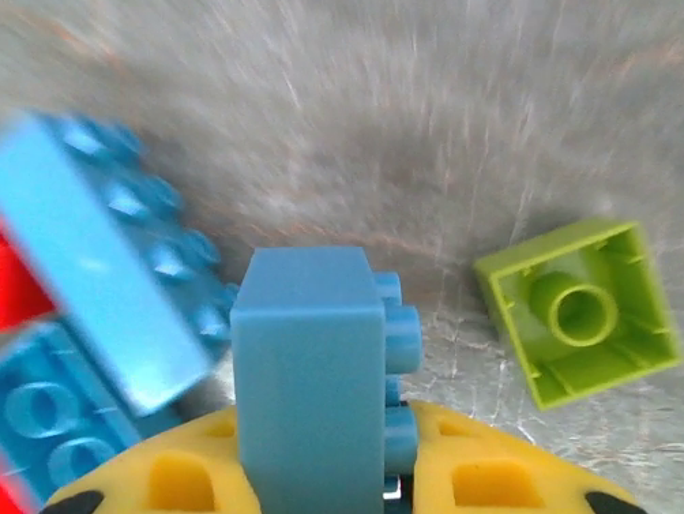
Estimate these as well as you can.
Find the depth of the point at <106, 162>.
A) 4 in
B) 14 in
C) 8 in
A) 4 in

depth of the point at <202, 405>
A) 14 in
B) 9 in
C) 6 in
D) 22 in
C) 6 in

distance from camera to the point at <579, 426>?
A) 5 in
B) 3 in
A) 5 in

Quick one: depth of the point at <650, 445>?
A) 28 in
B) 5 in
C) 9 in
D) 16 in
B) 5 in

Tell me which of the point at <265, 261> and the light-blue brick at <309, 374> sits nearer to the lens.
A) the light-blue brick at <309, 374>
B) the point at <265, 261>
A) the light-blue brick at <309, 374>

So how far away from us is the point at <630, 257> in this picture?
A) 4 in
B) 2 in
A) 4 in

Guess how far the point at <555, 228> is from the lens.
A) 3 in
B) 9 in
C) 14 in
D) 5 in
D) 5 in

